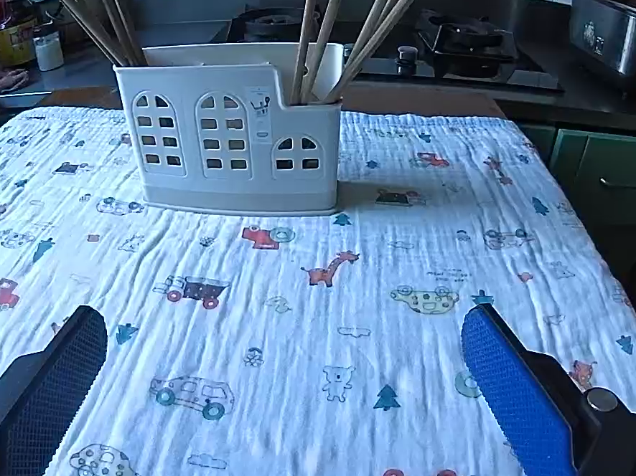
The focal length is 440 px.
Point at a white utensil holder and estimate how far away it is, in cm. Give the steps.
Location: (220, 140)
Edges: (227, 43), (229, 213)
Size in the image = sqrt((229 - 227)^2 + (213 - 43)^2) = 170 px
Actual size: about 15.5 cm
Distance = focal length * actual size / size in the image = 440 * 15.5 / 170 = 40.1 cm
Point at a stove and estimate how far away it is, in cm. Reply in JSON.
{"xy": [439, 49], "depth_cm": 85.6}
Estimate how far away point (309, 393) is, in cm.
24.6
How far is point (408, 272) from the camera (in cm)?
32.8
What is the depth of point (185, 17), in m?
1.163
